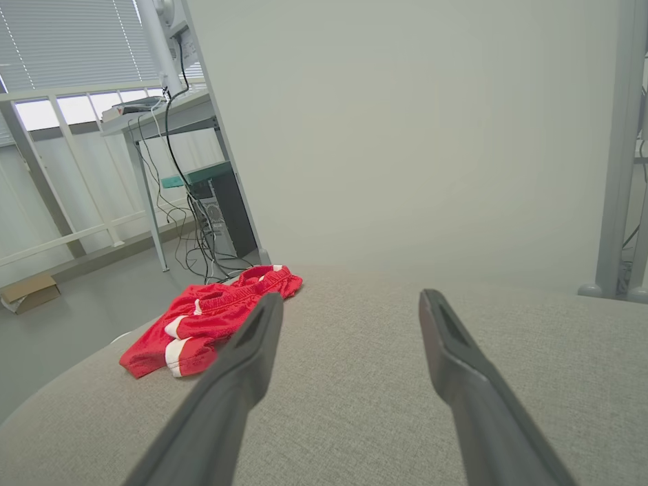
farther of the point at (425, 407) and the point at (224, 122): point at (224, 122)
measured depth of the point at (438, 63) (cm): 61.7
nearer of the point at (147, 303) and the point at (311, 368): point at (311, 368)
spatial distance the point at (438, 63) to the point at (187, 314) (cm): 58.8
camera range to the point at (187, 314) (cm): 44.6
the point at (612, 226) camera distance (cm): 52.4
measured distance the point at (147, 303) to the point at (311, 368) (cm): 155.6
